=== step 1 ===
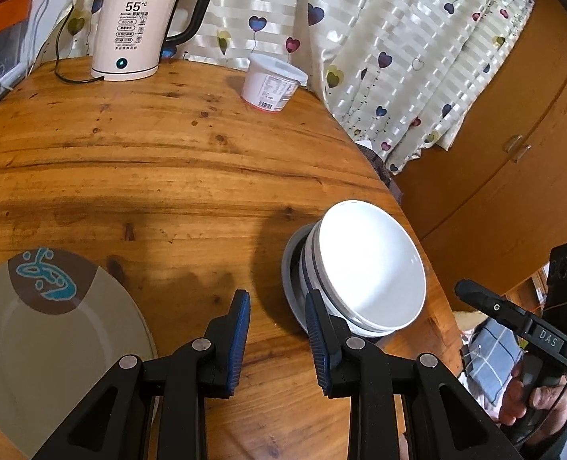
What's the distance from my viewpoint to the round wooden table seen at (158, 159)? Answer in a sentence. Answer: I'd say 9.5 inches.
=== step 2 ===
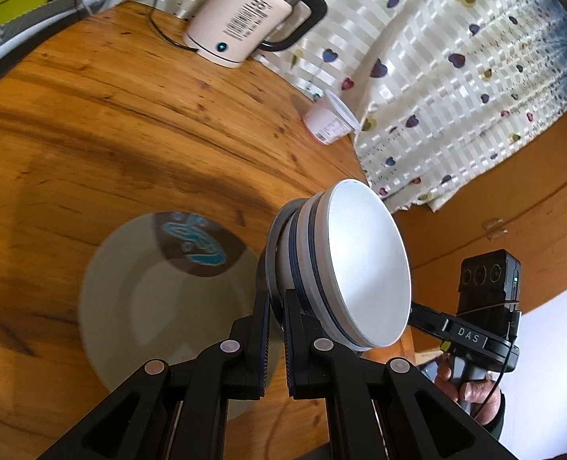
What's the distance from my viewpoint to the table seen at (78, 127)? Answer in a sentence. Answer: It's 6.0 inches away.
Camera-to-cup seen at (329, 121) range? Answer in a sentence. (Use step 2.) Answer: The camera is 18.6 inches from the cup seen at (329, 121).
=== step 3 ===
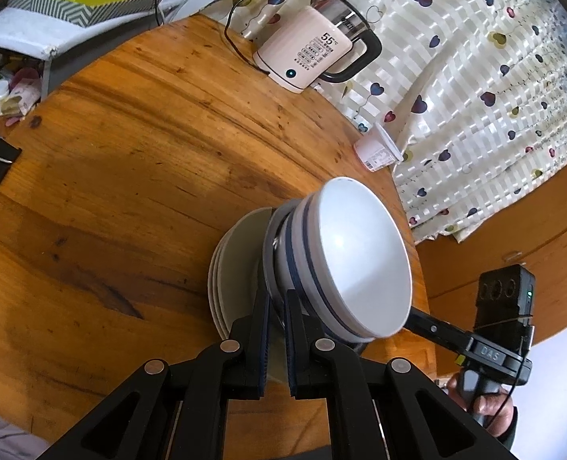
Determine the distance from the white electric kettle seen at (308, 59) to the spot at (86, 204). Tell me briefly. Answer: 18.3 inches or so.
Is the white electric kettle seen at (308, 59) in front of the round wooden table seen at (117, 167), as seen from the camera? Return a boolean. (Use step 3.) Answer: false
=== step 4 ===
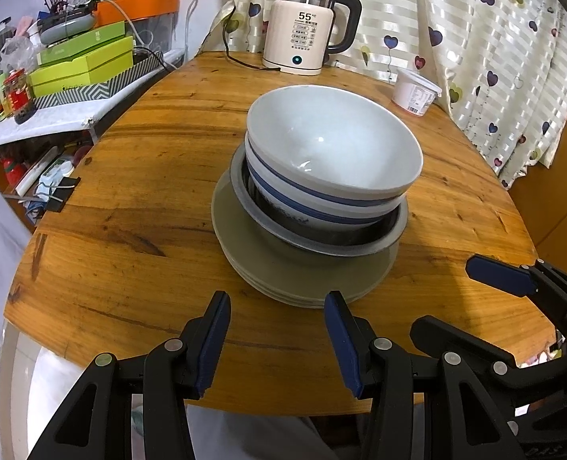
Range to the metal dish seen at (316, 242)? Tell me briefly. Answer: Roughly 5.0 inches.
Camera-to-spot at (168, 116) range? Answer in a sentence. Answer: It's 11.6 inches away.
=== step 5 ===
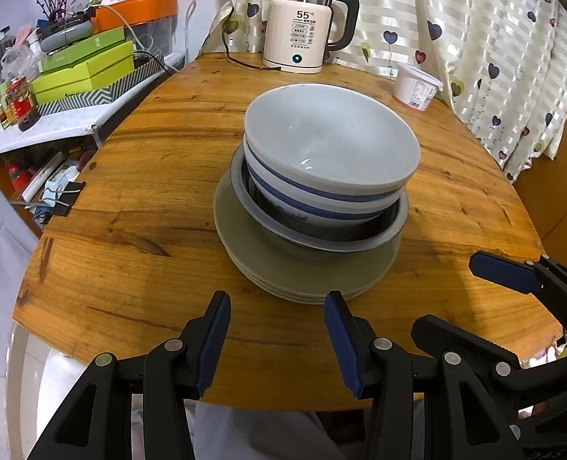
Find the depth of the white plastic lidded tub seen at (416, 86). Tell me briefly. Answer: 16.1 inches.
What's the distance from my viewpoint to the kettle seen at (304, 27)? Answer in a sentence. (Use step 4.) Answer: The camera is 15.0 inches from the kettle seen at (304, 27).
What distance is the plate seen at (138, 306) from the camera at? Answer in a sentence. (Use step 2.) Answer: I'd say 4.9 inches.
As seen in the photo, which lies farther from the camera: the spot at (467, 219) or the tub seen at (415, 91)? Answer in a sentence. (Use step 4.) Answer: The tub seen at (415, 91) is more distant.
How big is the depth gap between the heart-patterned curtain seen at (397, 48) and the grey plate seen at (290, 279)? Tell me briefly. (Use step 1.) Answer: Something like 17.0 inches.
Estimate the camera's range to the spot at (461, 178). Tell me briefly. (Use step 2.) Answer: Maybe 35.0 inches.
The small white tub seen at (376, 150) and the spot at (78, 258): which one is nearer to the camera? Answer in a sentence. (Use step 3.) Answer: The spot at (78, 258) is the nearer one.
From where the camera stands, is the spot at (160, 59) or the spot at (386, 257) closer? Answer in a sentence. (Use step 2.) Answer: The spot at (386, 257) is closer to the camera.
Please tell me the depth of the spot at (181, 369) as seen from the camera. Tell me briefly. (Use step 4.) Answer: Looks like 2.6 inches.
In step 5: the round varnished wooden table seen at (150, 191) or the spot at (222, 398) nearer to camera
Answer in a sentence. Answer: The spot at (222, 398) is the nearer one.
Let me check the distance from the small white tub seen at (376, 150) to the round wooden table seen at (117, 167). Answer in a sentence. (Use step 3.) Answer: It comes to 20.8 inches.
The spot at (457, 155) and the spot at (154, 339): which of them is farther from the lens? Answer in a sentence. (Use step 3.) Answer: The more distant is the spot at (457, 155).
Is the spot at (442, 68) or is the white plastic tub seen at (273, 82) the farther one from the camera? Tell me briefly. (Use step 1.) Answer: the spot at (442, 68)
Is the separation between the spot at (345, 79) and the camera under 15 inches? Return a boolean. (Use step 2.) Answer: false
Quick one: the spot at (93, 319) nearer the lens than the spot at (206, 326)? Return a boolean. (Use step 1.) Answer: true
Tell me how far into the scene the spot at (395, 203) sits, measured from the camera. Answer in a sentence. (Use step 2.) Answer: It's about 43.1 inches away.
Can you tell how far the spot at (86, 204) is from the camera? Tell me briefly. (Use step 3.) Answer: 5.1 inches.
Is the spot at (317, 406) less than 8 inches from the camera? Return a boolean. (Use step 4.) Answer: true
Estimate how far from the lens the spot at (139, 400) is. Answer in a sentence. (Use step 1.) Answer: The camera is 2.0 inches from the spot at (139, 400).
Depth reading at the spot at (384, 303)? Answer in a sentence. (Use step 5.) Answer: The depth is 7.1 inches.
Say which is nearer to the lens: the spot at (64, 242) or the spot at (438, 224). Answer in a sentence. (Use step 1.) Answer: The spot at (64, 242) is nearer the lens.
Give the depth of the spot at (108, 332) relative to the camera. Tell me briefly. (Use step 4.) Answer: Estimated at 5.2 inches.
